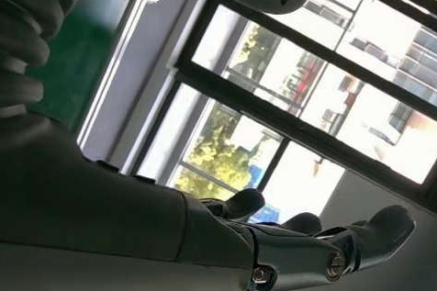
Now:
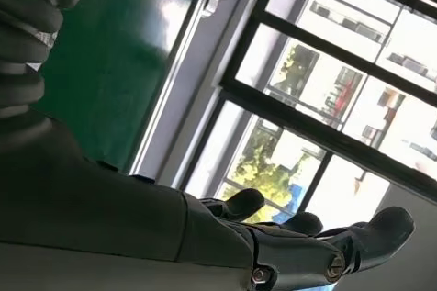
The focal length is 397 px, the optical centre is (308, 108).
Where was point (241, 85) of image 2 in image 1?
[198, 68]
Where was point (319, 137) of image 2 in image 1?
[277, 123]
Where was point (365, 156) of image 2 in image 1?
[322, 143]
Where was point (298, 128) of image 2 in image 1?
[256, 113]
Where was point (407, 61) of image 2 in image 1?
[369, 47]
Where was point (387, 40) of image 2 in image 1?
[350, 25]
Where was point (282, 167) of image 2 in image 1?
[241, 148]
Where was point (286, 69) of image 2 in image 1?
[248, 49]
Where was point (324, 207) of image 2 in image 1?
[280, 191]
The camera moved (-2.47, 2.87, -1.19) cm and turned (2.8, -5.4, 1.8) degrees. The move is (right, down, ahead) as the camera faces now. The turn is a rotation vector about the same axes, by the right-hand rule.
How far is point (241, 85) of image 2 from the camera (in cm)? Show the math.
Same point in image 1: (198, 68)
Lens distortion: small
Without the rotation = (198, 68) rotated by (-2.8, 5.4, -1.8) degrees = (237, 91)
Parallax in y = 91 - 85 = 6 px, too small to triangulate
Depth: about 253.4 cm
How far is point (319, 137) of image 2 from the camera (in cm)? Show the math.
Same point in image 1: (277, 123)
Lens distortion: small
Without the rotation = (277, 123) rotated by (-2.8, 5.4, -1.8) degrees = (315, 143)
Parallax in y = 143 - 137 = 6 px, too small to triangulate
Depth: about 251.5 cm
